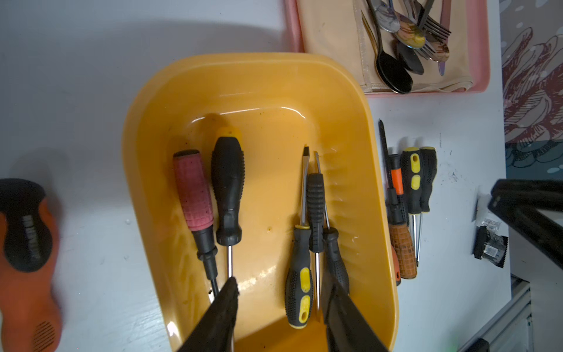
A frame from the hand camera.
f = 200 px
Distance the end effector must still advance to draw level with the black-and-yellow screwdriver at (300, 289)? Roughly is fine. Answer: 0.05 metres
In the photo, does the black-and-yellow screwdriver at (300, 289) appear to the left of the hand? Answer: no
